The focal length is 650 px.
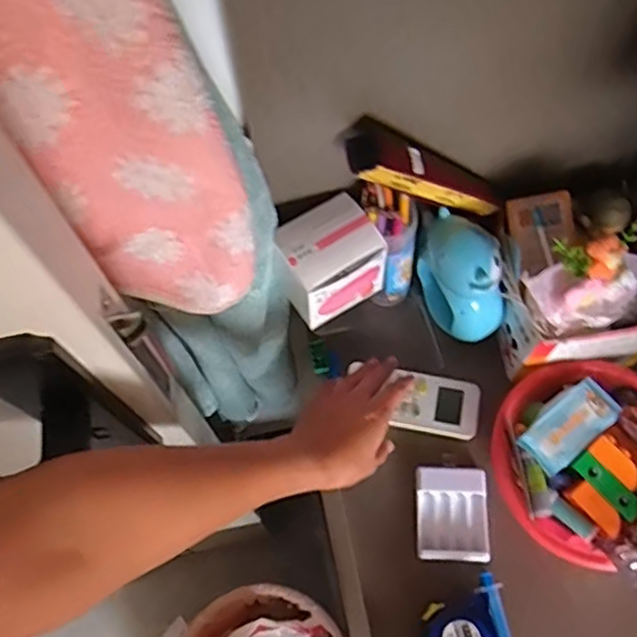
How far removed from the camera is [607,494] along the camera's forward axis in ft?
1.78

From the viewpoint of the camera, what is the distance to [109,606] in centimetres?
119.3

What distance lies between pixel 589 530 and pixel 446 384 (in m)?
0.17

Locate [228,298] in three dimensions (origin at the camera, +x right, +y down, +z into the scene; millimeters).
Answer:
(-67, -15, 490)

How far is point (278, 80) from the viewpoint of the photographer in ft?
1.41

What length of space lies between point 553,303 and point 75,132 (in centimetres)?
37.6

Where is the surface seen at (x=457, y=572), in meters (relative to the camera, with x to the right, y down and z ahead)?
(0.126, 0.230, 0.592)

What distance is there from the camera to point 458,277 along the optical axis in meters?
0.56

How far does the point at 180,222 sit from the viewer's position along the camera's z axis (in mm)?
422

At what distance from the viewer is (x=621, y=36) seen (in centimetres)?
46.8

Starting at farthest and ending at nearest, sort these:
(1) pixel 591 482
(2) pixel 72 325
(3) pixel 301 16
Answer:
(1) pixel 591 482 > (3) pixel 301 16 > (2) pixel 72 325

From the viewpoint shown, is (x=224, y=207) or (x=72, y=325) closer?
(x=72, y=325)

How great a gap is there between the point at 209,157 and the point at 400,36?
0.16 meters

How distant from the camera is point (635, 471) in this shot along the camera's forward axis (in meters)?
0.55

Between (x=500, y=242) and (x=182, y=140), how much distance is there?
34.5 centimetres

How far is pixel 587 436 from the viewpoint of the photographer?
1.822ft

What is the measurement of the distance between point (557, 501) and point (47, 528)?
43.6 cm

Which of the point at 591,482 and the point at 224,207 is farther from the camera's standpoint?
the point at 591,482

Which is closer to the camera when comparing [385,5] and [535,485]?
[385,5]

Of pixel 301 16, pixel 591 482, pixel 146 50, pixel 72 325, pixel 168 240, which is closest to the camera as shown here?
pixel 146 50

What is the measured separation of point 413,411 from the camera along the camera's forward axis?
623 millimetres

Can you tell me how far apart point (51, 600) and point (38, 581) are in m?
0.01

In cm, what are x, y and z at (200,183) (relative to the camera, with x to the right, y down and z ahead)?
(-6.9, -7.9, 38.2)
